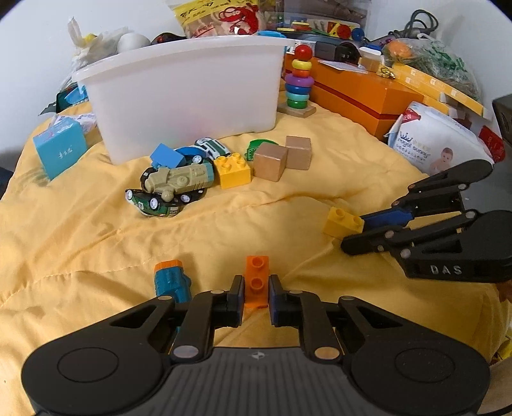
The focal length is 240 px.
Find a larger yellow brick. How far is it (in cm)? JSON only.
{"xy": [232, 171], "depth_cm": 23.2}
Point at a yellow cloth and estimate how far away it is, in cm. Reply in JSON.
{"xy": [80, 230], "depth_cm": 18.6}
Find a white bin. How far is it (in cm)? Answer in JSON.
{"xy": [186, 93], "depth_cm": 23.9}
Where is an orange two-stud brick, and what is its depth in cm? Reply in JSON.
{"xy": [256, 282], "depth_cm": 14.5}
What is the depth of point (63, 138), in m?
0.247
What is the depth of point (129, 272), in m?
0.168
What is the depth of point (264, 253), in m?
0.187
